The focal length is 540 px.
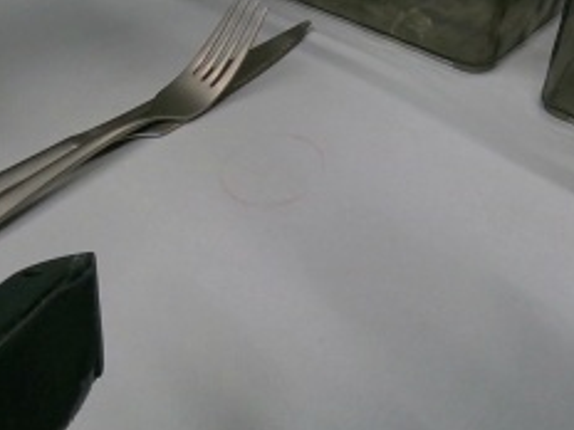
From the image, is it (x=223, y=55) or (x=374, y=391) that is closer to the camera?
(x=374, y=391)

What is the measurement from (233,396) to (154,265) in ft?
0.182

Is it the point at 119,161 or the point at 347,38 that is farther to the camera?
the point at 347,38

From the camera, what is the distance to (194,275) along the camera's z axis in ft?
0.564

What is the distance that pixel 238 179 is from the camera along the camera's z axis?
0.658 feet

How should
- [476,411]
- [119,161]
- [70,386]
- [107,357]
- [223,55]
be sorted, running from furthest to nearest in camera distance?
[223,55] > [119,161] > [107,357] > [476,411] > [70,386]

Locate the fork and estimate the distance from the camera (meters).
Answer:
(194, 92), 0.234 meters

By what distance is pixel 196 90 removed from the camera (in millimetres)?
235

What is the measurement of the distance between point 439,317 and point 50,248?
0.435 feet

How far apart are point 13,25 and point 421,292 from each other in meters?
0.282

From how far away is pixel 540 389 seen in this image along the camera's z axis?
5.21 inches

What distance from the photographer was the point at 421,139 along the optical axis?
202 mm

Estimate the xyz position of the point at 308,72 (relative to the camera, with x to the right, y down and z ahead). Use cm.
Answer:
(0.9, -6.3, 24.1)

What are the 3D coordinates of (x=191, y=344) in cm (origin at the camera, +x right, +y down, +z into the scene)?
(-2.8, 3.8, 15.5)

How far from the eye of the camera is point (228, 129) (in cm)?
22.1

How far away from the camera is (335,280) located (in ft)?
0.537

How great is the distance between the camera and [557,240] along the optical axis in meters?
0.163

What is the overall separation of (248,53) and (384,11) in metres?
0.064
